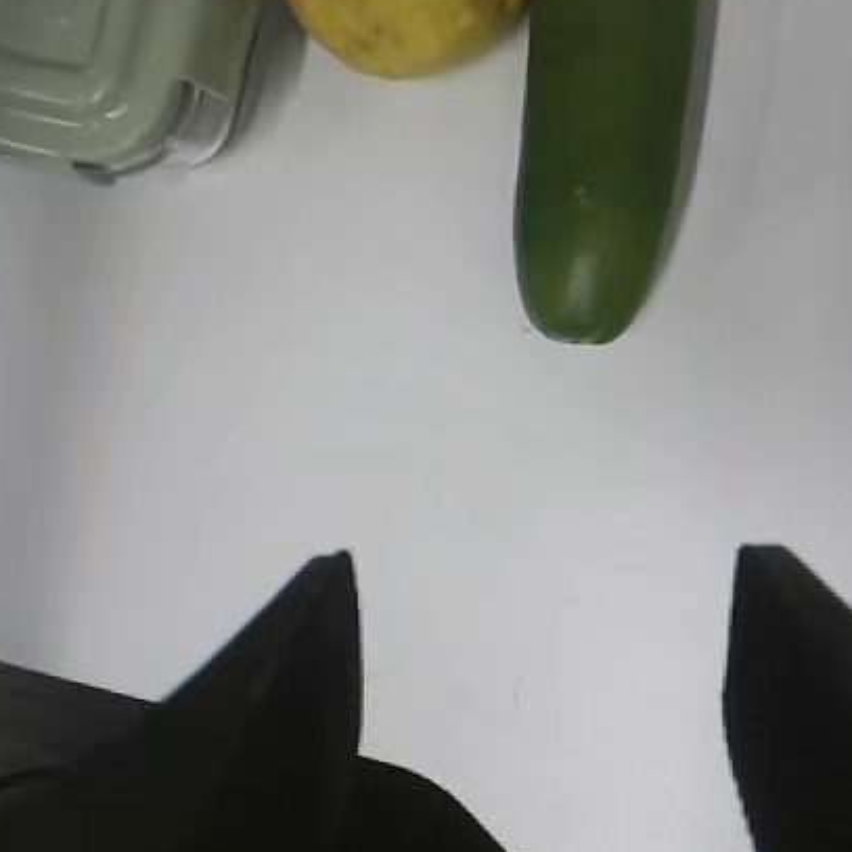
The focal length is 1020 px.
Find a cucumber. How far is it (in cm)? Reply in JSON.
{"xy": [603, 128], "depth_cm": 27.0}
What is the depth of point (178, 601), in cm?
34.0
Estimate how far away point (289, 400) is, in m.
0.33
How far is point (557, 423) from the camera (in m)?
0.31
